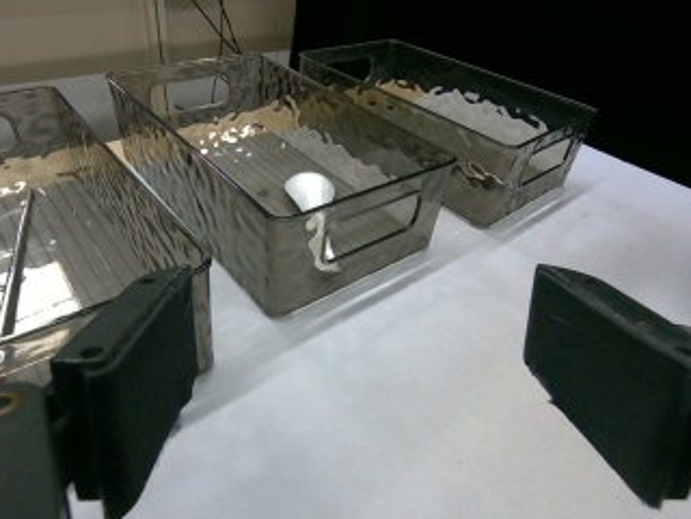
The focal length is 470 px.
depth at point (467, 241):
38.7 cm
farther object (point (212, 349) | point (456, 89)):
point (456, 89)
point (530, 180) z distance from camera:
41.0 cm
